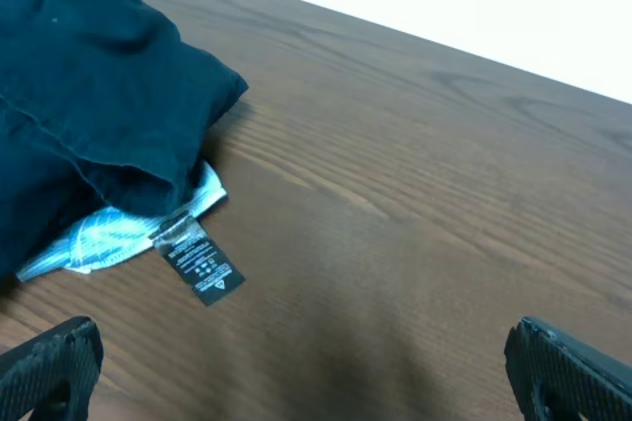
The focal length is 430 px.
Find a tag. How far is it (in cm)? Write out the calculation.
Position in the image: (184, 243)
Edge pixels: (179, 272), (214, 243)
Size in the image = √((214 − 179)² + (272 − 243)²) = 45 px
Real size ≈ 2.8 cm
Distance from the camera = focal length × real size ÷ size in the image = 430 × 2.8 ÷ 45 = 26.8 cm
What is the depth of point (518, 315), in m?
0.279
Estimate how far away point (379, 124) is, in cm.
41.2
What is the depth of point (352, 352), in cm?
24.3
